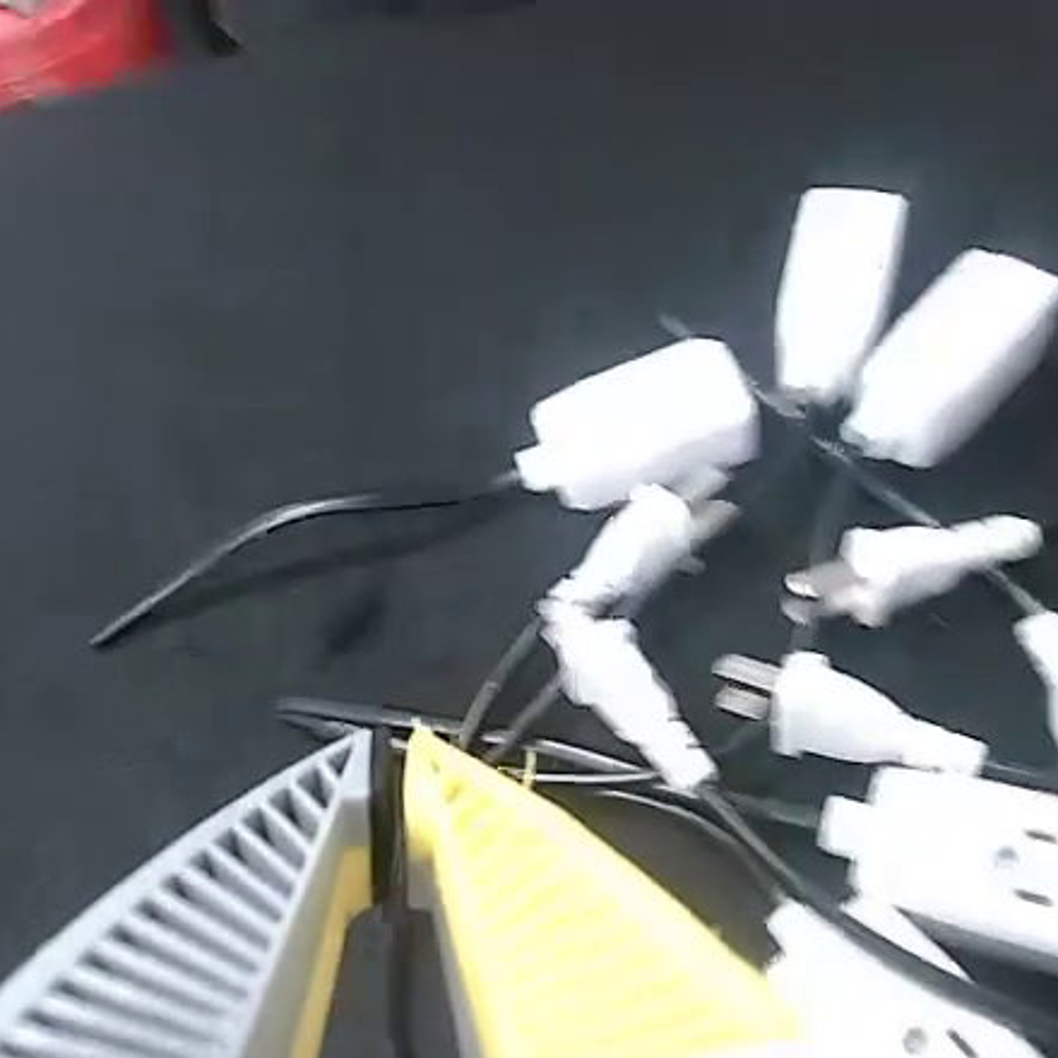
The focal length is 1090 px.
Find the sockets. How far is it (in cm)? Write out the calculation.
Location: (999, 871)
Opposite edges: (979, 953), (1009, 787)
Size in pixels = √((1009 - 979)² + (953 - 787)²) = 169 px
Physical size ≈ 3.0 cm
Distance = focal length × physical size / size in pixels = 1090 × 3.0 / 169 = 19.3 cm
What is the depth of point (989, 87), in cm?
28.7
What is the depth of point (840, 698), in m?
0.219
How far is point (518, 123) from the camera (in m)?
0.317
